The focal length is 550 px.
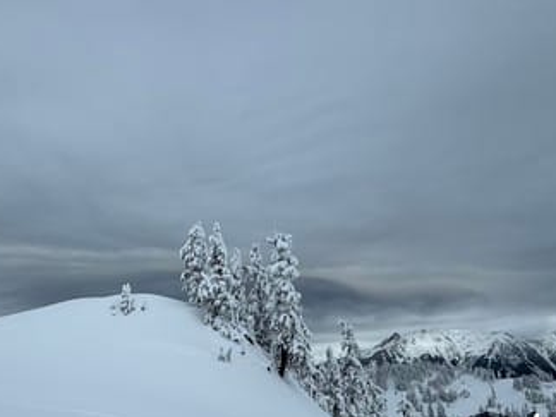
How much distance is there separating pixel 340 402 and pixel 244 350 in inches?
429

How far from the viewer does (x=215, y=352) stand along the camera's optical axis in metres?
29.7

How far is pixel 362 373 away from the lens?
44.3 m

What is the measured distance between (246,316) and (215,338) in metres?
5.31

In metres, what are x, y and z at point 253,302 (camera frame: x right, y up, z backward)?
(-1.73, -6.61, -37.88)

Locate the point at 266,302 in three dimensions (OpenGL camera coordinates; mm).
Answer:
(-777, -6291, -36196)

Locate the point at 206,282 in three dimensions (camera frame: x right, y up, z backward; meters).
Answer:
(-4.68, -5.03, -36.24)

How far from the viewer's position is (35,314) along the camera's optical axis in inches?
1410

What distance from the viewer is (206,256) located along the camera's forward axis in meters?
37.0

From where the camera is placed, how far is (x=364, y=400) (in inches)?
1698

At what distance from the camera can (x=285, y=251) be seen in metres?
35.8

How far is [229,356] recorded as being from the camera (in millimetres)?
29217

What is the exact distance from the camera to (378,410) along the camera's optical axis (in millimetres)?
44130

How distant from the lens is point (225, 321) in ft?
116
